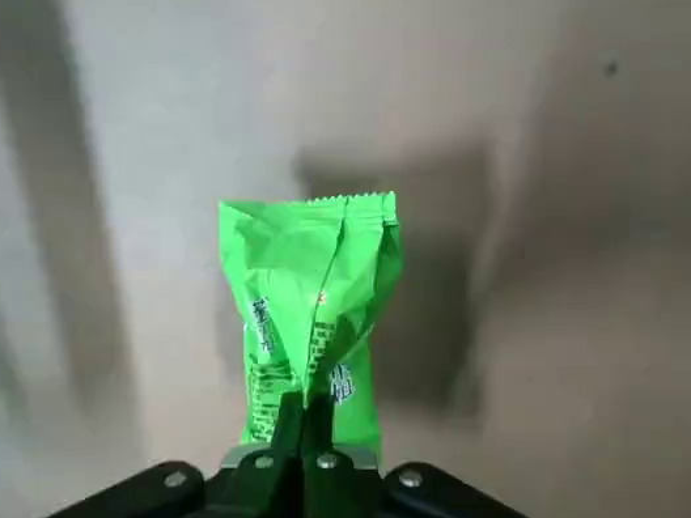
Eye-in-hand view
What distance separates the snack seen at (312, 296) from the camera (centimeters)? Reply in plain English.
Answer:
Depth: 13.7 cm.
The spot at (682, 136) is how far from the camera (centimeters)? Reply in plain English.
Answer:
Approximately 14.1 cm.
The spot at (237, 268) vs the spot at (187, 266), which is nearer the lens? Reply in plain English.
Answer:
The spot at (237, 268), I think.
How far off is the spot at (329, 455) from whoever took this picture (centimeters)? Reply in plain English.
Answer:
The depth is 11.0 cm.
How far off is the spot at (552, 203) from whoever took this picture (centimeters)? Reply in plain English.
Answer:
Approximately 15.9 cm.
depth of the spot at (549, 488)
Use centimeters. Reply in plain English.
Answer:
It's roughly 21.3 cm from the lens.
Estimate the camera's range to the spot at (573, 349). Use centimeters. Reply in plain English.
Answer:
Depth: 18.0 cm.
